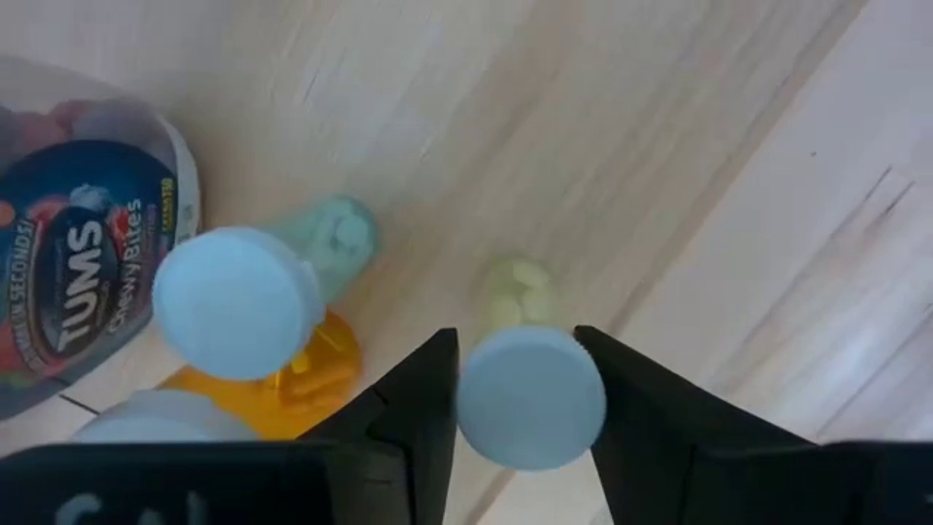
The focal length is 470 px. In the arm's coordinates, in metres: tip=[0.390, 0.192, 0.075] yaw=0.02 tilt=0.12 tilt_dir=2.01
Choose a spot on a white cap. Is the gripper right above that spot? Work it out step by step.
White cap: pixel (532, 397)
Going straight down, the gripper lands at: (514, 349)
Error right in the image ≈ 0.002 m
Error up in the image ≈ 0.003 m
Image right, in the arm's axes = (cos(yaw), sin(yaw)) = (cos(0.02), sin(0.02)) = (1.000, 0.020)
Image up, in the arm's axes = (-sin(yaw), cos(yaw)) = (-0.020, 1.000)
Move = error right × image right + error up × image up = 0.002 × (1.000, 0.020) + 0.003 × (-0.020, 1.000) = (0.002, 0.003) m
Goal = tip + move = (0.390, 0.192) + (0.002, 0.003) = (0.392, 0.195) m
Length of the move = √(0.002² + 0.003²) = 0.004 m
Lined up (within 0.02 m)? 0.004 < 0.02, so yes
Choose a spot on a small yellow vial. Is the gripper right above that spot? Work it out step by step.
Small yellow vial: pixel (509, 292)
Going straight down, the gripper lands at: (514, 349)
Error right in the image ≈ -0.001 m
Error up in the image ≈ 0.005 m
Image right, in the arm's axes = (cos(yaw), sin(yaw)) = (cos(0.02), sin(0.02)) = (1.000, 0.020)
Image up, in the arm's axes = (-sin(yaw), cos(yaw)) = (-0.020, 1.000)
Move = error right × image right + error up × image up = -0.001 × (1.000, 0.020) + 0.005 × (-0.020, 1.000) = (-0.001, 0.005) m
Goal = tip + move = (0.390, 0.192) + (-0.001, 0.005) = (0.389, 0.197) m
Length of the move = √((-0.001)² + 0.005²) = 0.005 m
Lined up (within 0.02 m)? 0.005 < 0.02, so yes
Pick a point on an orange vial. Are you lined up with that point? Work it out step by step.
Orange vial: pixel (299, 382)
Going straight down, the gripper lands at: (514, 349)
Error right in the image ≈ -0.062 m
Error up in the image ≈ -0.022 m
Image right, in the arm's axes = (cos(yaw), sin(yaw)) = (cos(0.02), sin(0.02)) = (1.000, 0.020)
Image up, in the arm's axes = (-sin(yaw), cos(yaw)) = (-0.020, 1.000)
Move = error right × image right + error up × image up = -0.062 × (1.000, 0.020) + (-0.022) × (-0.020, 1.000) = (-0.062, -0.023) m
Goal = tip + move = (0.390, 0.192) + (-0.062, -0.023) = (0.328, 0.169) m
Length of the move = √((-0.062)² + (-0.023)²) = 0.066 m
Lined up (within 0.02 m)? 0.066 ≥ 0.02, so no
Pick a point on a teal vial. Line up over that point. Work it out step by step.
Teal vial: pixel (338, 232)
Going straight down, the gripper lands at: (514, 349)
Error right in the image ≈ -0.046 m
Error up in the image ≈ 0.025 m
Image right, in the arm's axes = (cos(yaw), sin(yaw)) = (cos(0.02), sin(0.02)) = (1.000, 0.020)
Image up, in the arm's axes = (-sin(yaw), cos(yaw)) = (-0.020, 1.000)
Move = error right × image right + error up × image up = -0.046 × (1.000, 0.020) + 0.025 × (-0.020, 1.000) = (-0.046, 0.024) m
Goal = tip + move = (0.390, 0.192) + (-0.046, 0.024) = (0.344, 0.216) m
Length of the move = √((-0.046)² + 0.024²) = 0.052 m
Lined up before moving (within 0.02 m)? 0.052 ≥ 0.02, so no
